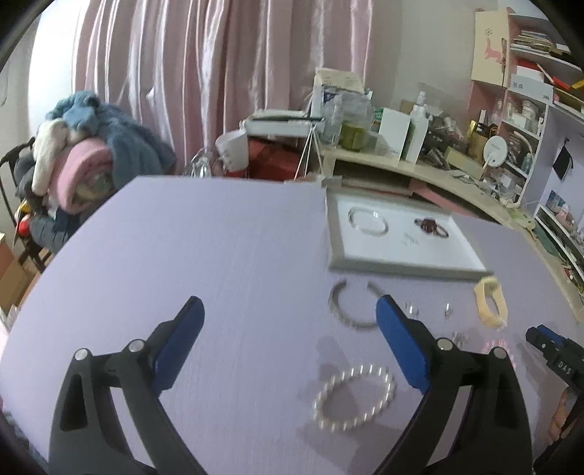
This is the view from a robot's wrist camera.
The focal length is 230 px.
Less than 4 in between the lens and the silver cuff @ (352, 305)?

no

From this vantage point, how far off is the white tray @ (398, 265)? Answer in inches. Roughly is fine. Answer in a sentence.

The range from the camera to the white tray @ (398, 265) is 10 in.

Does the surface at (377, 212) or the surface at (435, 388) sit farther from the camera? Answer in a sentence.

For the surface at (377, 212) versus the surface at (435, 388), the deeper object is the surface at (377, 212).

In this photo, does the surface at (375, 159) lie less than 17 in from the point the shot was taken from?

no

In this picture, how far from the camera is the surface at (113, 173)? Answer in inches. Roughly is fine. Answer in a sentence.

The surface at (113, 173) has a depth from the camera of 25 in.

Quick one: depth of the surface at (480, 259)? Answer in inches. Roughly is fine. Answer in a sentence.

The surface at (480, 259) lies at roughly 12 in from the camera.

